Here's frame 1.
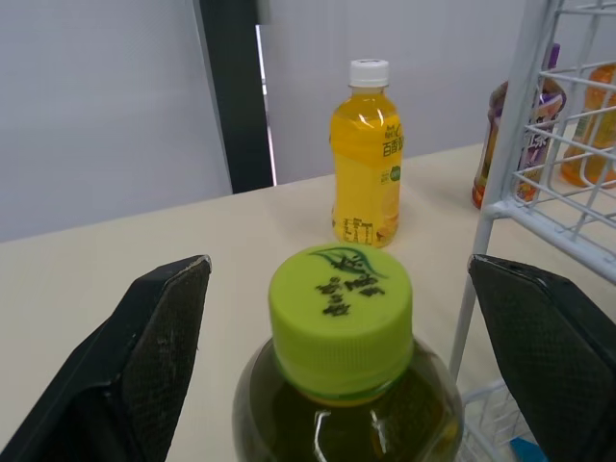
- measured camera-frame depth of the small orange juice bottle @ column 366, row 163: 316 mm
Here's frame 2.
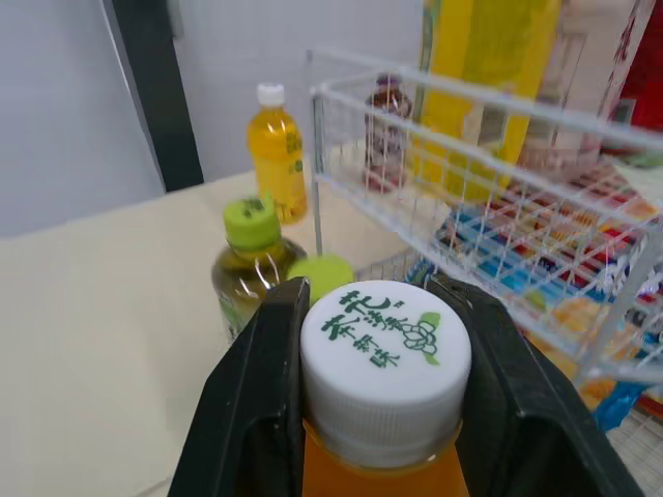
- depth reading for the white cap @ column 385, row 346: 72 mm
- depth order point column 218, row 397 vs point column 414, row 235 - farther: point column 414, row 235
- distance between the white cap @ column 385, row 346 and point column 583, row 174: 232 mm
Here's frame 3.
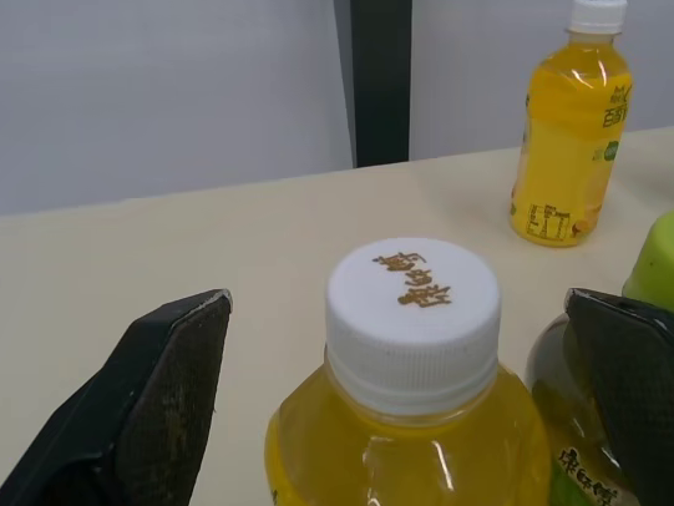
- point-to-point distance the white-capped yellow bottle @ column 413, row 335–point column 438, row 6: 570 mm
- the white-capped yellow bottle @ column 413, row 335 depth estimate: 71 mm
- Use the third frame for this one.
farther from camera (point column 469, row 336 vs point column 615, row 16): point column 615, row 16
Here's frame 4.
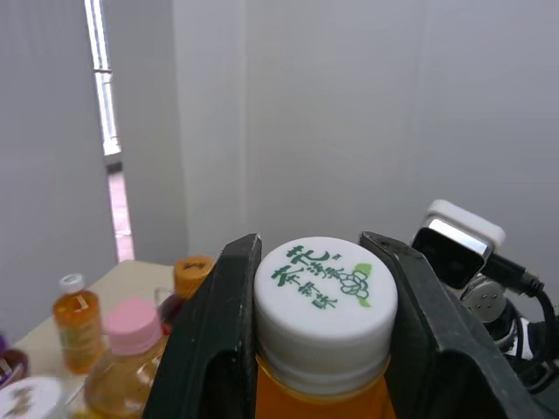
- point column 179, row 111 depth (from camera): 841 mm
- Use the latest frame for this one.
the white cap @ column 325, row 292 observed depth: 71 mm
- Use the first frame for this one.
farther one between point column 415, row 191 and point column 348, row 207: point column 415, row 191
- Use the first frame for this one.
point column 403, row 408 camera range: 79 mm
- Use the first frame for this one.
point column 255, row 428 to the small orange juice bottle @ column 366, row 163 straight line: 257 mm
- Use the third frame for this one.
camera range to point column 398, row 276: 81 mm
